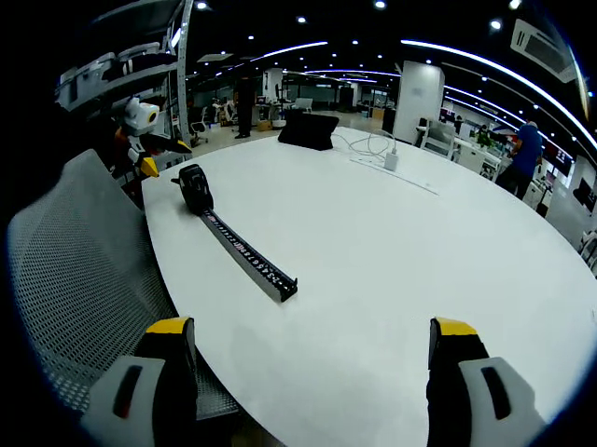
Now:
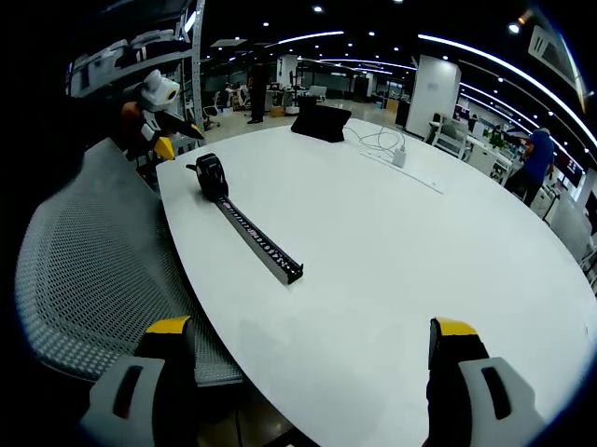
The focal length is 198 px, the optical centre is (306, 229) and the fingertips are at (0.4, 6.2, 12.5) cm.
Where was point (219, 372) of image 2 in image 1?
[216, 403]
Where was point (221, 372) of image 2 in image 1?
[217, 403]
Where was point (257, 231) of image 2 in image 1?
[245, 244]
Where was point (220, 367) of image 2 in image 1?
[216, 398]
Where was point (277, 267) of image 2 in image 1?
[268, 284]
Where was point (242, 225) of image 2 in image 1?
[227, 239]
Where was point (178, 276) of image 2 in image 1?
[163, 296]
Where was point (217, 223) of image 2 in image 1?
[202, 237]
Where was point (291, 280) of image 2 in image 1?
[284, 297]
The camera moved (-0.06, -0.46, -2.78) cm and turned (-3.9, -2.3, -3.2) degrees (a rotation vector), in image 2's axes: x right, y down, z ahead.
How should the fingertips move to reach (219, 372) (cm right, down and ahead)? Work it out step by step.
In image 1: (216, 403)
Lens distortion: too large to triangulate
Estimated depth ≈ 14.3 cm
Right of the camera ≈ -8.5 cm
Down from the camera ≈ 14.0 cm
Offset = (right, down, depth) - fingertips = (-8.5, 14.0, 14.3) - (0.4, 6.2, 12.5) = (-8.9, 7.8, 1.8) cm
Between the fingers? no
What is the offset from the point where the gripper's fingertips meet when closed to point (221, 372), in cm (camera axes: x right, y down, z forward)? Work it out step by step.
In image 1: (217, 403)
Lens distortion: too large to triangulate
Estimated depth ≈ 14.5 cm
Right of the camera ≈ -8.4 cm
Down from the camera ≈ 14.1 cm
Offset = (right, down, depth) - fingertips = (-8.4, 14.1, 14.5) - (0.4, 6.2, 12.5) = (-8.8, 7.9, 2.0) cm
Between the fingers? no
